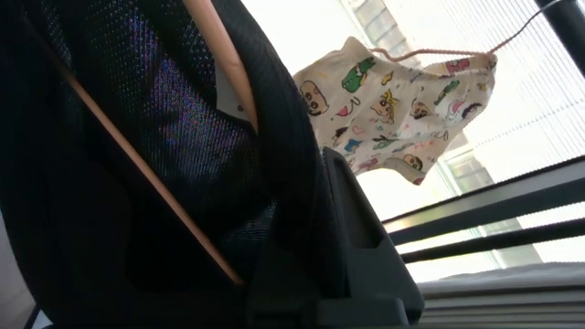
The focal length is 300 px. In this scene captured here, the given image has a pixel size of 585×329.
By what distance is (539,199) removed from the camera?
0.860 m
